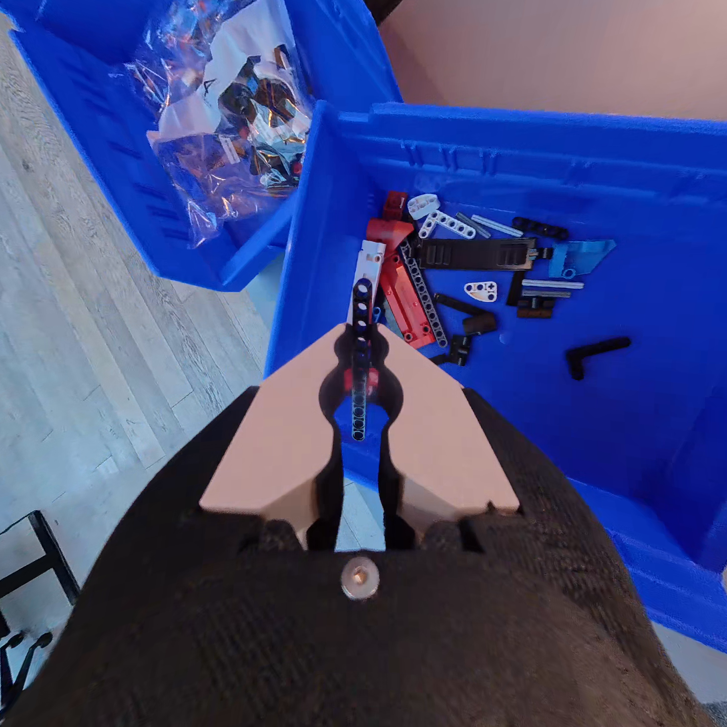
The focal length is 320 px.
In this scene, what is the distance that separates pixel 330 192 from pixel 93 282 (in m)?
1.742

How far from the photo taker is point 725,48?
191mm

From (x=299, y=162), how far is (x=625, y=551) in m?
0.362

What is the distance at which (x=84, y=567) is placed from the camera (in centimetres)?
179.0

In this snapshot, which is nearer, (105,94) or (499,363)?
(499,363)

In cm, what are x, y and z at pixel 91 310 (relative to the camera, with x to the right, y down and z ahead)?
(-125.7, -24.7, 147.7)

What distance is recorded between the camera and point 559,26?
0.216 meters

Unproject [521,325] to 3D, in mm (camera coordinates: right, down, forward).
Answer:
(122, -30, 250)

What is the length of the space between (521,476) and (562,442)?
220mm

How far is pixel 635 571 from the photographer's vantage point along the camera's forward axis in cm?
18.2

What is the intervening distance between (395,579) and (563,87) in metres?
0.312

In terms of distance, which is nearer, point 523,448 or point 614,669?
point 614,669

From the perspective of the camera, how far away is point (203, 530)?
0.061m

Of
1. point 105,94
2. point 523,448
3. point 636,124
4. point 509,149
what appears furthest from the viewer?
point 105,94

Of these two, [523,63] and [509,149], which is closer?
[509,149]

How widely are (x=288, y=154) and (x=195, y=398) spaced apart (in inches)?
50.25

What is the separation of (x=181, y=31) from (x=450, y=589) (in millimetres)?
453

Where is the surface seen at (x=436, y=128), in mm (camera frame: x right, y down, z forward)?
(39, -125, 169)

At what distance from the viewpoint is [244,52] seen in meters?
0.258

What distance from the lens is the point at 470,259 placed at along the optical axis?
0.822ft

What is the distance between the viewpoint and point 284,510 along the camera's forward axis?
6.5 centimetres

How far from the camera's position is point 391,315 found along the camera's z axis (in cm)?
28.1

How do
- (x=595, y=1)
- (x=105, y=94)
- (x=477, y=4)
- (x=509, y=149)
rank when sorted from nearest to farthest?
1. (x=509, y=149)
2. (x=595, y=1)
3. (x=477, y=4)
4. (x=105, y=94)
